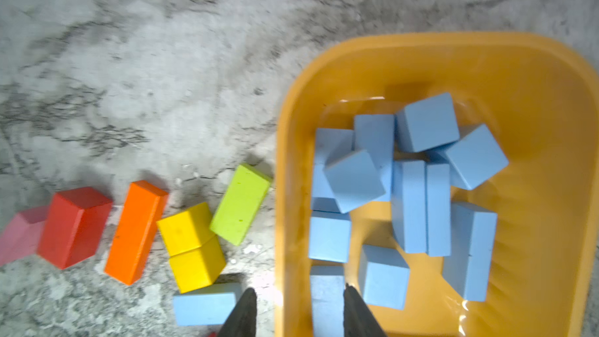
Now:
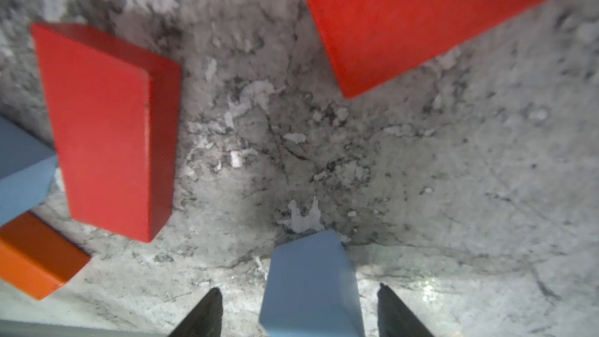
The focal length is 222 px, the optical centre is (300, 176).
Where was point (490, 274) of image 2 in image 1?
out of view
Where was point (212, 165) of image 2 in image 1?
out of view
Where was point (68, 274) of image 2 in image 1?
out of view
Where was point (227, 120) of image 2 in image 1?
out of view
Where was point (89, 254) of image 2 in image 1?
out of view
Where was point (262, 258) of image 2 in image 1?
out of view
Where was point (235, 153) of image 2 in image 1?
out of view
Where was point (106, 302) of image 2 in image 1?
out of view
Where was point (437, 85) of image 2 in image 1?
out of view
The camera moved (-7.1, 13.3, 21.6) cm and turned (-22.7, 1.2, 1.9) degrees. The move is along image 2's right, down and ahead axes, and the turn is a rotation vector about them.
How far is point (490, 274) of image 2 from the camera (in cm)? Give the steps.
In image 1: out of view, so can't triangulate
Estimated depth ~ 9.7 cm
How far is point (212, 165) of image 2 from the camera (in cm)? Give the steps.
In image 1: out of view, so can't triangulate
Estimated depth ~ 8.2 cm
